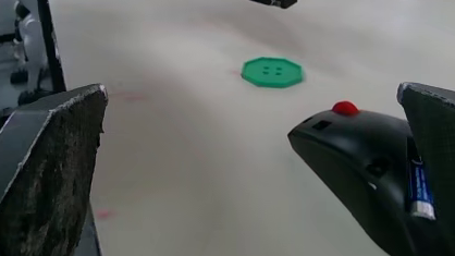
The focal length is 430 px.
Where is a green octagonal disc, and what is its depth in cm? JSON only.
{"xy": [273, 73], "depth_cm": 32.9}
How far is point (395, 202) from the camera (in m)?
0.173
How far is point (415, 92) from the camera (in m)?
0.096
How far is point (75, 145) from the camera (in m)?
0.081
